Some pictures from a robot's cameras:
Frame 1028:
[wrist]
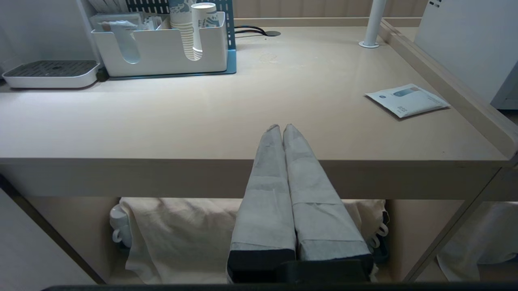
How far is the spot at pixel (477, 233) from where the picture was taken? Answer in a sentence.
The camera is 69 centimeters from the spot at pixel (477, 233).
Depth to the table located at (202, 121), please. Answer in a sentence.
The table located at (202, 121) sits about 47 centimeters away.
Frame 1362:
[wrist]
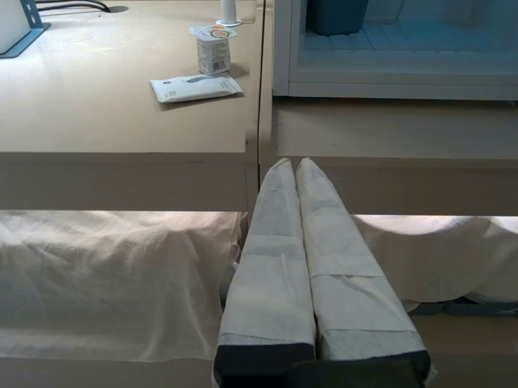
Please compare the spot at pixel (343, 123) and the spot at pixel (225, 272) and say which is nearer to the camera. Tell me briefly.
the spot at pixel (343, 123)
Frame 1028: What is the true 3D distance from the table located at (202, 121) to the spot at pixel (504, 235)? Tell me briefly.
Looks like 81 centimeters.
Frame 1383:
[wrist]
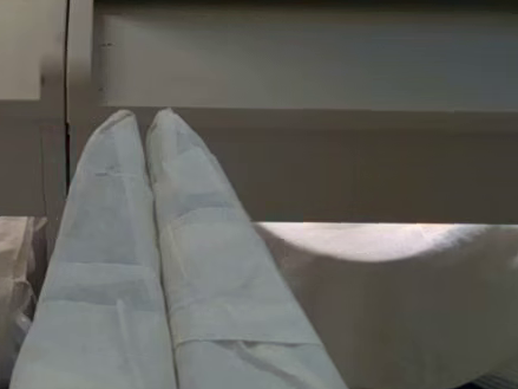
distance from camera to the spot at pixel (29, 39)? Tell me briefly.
Roughly 49 centimeters.
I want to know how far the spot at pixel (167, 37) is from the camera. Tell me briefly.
52 centimeters, roughly.
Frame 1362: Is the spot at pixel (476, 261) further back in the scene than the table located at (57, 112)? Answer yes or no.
yes
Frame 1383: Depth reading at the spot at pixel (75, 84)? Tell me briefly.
Depth: 44 centimeters.
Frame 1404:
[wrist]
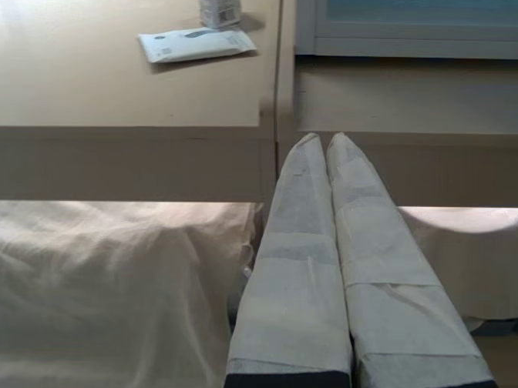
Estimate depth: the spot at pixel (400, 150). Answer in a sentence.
The camera is 47 centimeters from the spot at pixel (400, 150).
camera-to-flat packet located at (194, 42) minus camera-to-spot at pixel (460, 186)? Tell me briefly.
9 centimeters behind.
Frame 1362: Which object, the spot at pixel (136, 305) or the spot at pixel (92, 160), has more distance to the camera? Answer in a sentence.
That would be the spot at pixel (136, 305).
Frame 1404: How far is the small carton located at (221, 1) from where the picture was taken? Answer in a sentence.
It's 61 centimeters away.
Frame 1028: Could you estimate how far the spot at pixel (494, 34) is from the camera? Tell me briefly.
45 centimeters from the camera.
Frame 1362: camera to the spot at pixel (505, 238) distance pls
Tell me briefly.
Close to 71 centimeters.
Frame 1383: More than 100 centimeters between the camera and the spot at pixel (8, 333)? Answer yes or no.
no
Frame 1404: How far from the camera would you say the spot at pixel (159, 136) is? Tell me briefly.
48 centimeters, roughly.
